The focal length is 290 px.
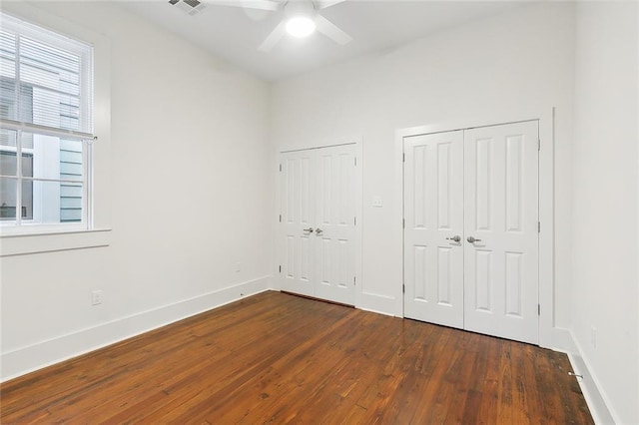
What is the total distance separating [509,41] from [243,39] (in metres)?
2.71

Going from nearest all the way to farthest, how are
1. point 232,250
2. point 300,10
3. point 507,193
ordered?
point 300,10 → point 507,193 → point 232,250

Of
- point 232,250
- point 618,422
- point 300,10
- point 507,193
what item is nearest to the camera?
point 618,422

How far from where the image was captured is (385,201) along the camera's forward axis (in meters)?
3.50

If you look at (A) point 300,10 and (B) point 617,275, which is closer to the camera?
(B) point 617,275

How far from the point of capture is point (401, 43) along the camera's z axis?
3.36 metres

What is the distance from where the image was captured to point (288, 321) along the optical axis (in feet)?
10.7

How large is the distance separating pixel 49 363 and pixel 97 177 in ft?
5.04

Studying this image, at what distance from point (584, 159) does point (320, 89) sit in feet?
9.67

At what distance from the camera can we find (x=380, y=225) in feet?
11.6

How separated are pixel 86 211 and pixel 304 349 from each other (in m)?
2.27

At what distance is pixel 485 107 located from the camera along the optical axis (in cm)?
290

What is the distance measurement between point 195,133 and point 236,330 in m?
2.26

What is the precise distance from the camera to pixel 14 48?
2219 millimetres

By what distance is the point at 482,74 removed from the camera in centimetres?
292

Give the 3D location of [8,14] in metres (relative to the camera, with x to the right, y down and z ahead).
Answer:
(-2.25, -1.43, 2.13)

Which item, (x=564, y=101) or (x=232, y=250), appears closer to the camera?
(x=564, y=101)

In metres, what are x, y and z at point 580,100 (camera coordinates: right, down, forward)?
(2.09, -0.90, 2.35)

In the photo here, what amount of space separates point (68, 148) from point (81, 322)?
149 centimetres

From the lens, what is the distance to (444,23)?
2986 millimetres

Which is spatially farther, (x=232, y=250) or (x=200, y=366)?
(x=232, y=250)

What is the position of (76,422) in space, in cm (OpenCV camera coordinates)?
(-142, 123, 172)

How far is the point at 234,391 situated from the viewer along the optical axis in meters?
2.01
